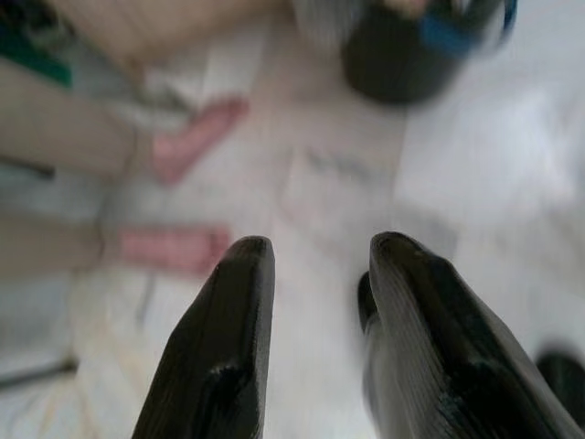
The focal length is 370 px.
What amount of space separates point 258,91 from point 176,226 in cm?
33.8

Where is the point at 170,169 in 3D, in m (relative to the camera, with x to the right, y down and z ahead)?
(-0.244, -0.099, 0.746)

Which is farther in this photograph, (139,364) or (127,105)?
(127,105)

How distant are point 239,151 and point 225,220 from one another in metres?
0.15

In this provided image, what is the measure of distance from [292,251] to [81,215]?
1.618 feet

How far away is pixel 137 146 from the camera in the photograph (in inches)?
26.54

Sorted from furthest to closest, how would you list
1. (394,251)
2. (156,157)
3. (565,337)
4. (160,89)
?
(160,89) > (156,157) > (565,337) > (394,251)

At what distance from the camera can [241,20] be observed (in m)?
0.79

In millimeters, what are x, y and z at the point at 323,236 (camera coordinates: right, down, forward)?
(57, 33, 689)

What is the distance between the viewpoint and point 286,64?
81.7 centimetres

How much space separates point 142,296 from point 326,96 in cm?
56.6

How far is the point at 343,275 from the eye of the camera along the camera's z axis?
66.4 centimetres

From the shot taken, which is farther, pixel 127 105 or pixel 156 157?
pixel 127 105

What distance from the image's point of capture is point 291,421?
0.62 meters

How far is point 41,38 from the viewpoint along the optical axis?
92.0 cm

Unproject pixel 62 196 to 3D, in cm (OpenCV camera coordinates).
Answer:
(-52.3, -5.2, 84.7)

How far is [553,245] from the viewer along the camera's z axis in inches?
24.68

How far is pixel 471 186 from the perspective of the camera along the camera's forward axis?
67.0 centimetres

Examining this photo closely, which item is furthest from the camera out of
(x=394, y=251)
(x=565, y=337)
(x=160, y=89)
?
(x=160, y=89)

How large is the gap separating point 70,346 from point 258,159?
551mm

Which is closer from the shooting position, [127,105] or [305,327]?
[305,327]

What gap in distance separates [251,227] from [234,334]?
0.67 metres

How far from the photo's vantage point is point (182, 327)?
66 mm
